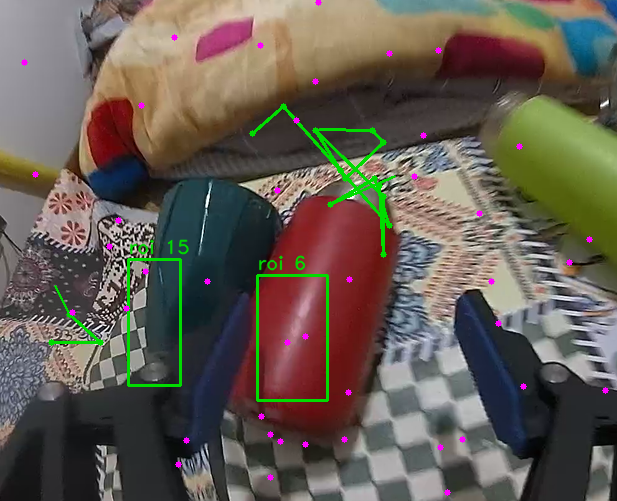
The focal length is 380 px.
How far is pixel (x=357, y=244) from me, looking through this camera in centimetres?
16.9 cm.
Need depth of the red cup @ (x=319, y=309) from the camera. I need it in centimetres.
15.2 cm.
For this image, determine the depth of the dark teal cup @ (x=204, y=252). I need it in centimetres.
17.6 cm.
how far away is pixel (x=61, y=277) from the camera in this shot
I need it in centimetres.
42.4 cm.
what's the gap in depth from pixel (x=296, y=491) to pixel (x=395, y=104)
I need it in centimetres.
36.9 cm.
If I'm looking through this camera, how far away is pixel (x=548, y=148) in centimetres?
17.5 cm.
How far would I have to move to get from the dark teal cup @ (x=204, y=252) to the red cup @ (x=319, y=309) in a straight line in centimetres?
6.2 cm.
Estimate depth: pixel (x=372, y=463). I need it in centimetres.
15.5 cm.
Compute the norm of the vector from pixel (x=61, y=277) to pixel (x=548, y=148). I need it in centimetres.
52.7 cm.
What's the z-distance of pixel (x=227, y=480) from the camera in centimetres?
15.0 cm.
